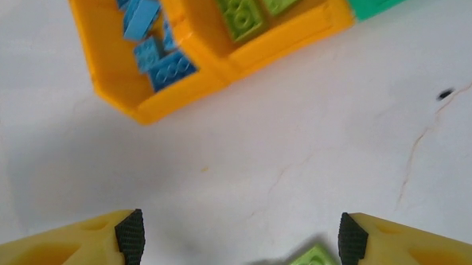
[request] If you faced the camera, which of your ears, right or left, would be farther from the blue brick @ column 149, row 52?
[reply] left
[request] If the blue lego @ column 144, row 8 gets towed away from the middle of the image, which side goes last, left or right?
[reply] right
